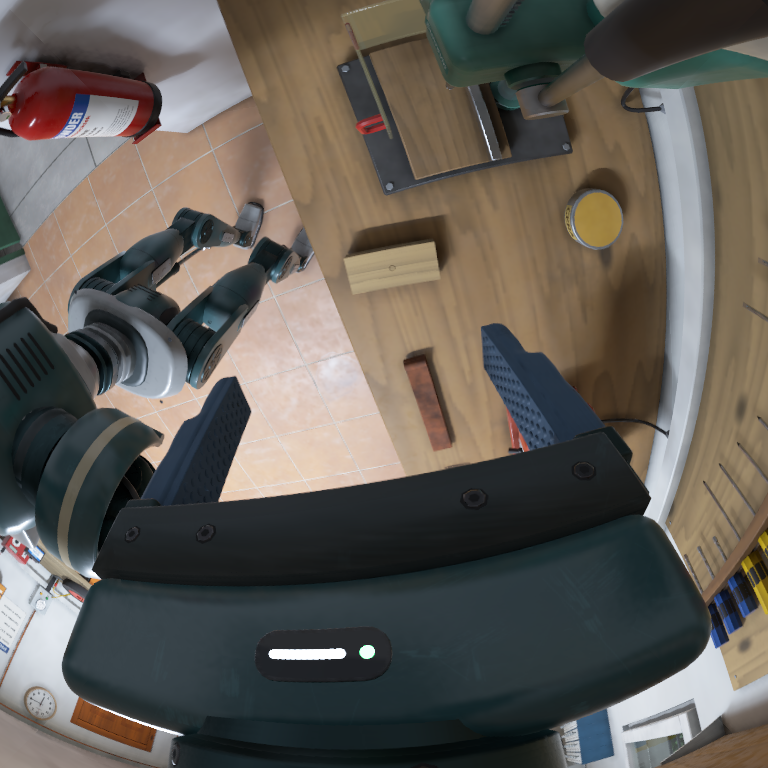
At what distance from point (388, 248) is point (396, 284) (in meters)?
0.058

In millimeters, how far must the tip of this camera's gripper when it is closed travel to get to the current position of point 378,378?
529

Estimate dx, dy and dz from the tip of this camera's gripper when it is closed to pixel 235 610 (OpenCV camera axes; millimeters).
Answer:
(-12, 40, -107)

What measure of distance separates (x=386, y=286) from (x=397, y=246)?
0.065 metres

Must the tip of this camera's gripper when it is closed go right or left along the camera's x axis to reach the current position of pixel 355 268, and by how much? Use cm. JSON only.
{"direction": "left", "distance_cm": 3.3}

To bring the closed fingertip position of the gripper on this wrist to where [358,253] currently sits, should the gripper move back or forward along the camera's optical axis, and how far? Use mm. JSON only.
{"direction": "forward", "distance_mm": 397}

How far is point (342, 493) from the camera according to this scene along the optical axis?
0.065 meters

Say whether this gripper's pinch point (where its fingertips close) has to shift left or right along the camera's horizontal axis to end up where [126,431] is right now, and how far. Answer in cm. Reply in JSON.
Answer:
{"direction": "left", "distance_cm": 22.9}

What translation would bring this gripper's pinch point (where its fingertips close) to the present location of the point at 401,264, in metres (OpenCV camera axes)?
(0.037, -0.176, 0.386)

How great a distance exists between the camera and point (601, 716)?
107.5cm

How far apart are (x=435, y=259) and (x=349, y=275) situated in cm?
13.5

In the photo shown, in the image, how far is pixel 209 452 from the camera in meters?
0.116

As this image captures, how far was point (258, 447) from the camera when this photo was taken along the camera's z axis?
1964 millimetres

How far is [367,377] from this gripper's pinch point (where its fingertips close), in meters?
0.530

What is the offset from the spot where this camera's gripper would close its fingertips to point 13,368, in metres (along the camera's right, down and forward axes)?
(-0.377, -0.011, 0.091)

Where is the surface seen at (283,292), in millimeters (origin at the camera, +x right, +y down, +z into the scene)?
(-427, -389, 1488)

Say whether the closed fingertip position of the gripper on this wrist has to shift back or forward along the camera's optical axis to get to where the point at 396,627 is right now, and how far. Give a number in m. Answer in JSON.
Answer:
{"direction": "back", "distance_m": 0.111}

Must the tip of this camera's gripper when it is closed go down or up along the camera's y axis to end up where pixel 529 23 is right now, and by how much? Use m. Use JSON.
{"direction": "up", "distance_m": 0.228}

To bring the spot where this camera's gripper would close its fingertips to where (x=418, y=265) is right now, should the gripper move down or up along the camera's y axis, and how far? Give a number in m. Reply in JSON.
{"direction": "up", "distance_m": 0.175}

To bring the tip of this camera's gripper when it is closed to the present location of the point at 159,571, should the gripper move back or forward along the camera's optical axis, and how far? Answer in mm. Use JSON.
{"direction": "back", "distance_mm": 99}
